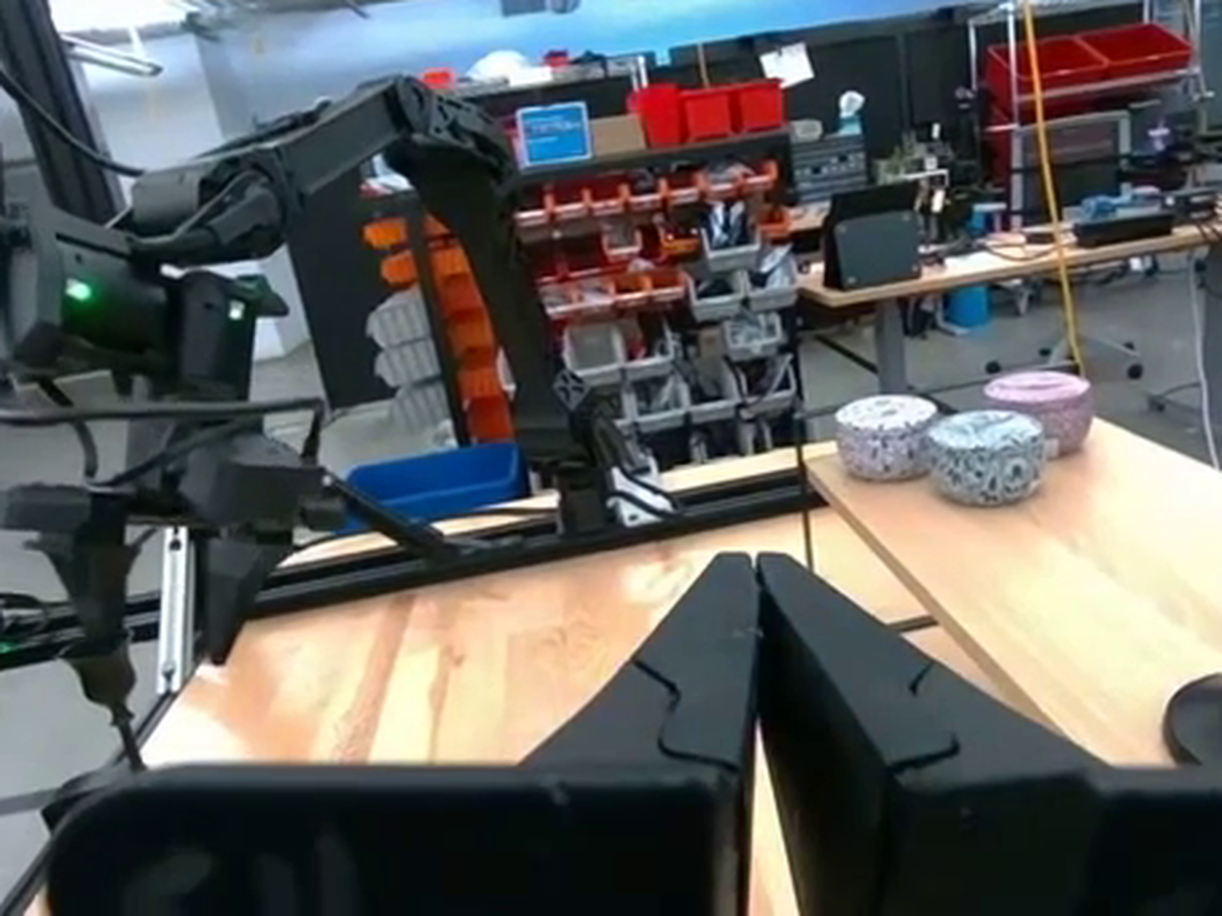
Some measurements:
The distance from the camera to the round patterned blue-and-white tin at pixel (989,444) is 46 cm.
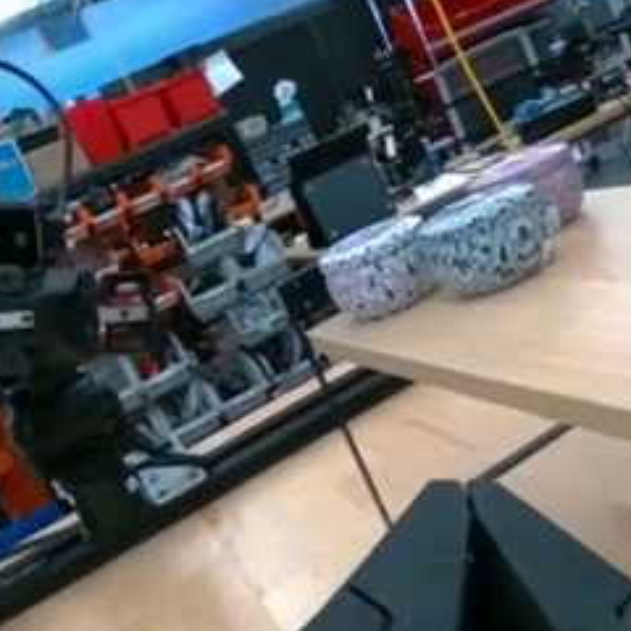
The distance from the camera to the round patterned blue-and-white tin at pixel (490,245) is 40 cm.
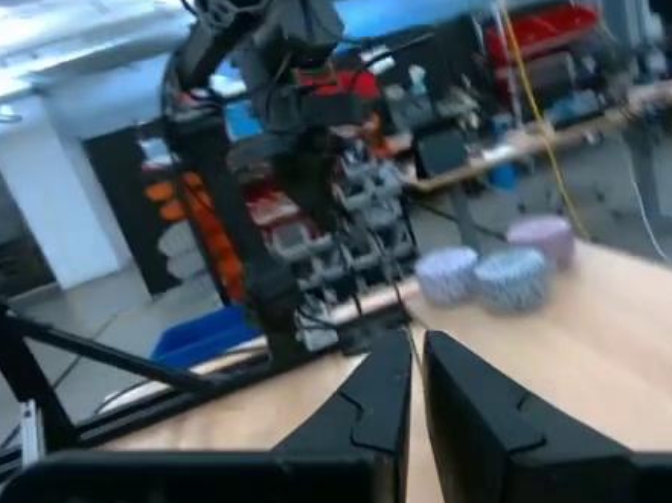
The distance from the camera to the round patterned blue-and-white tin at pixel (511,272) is 41 cm.
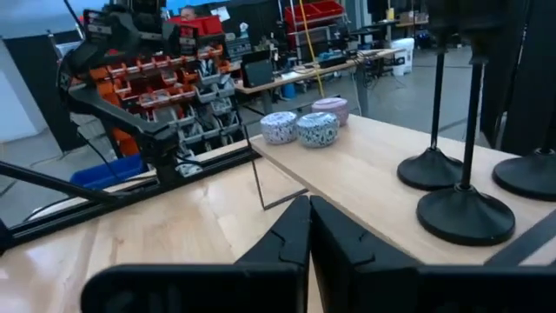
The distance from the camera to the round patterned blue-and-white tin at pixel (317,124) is 40 cm.
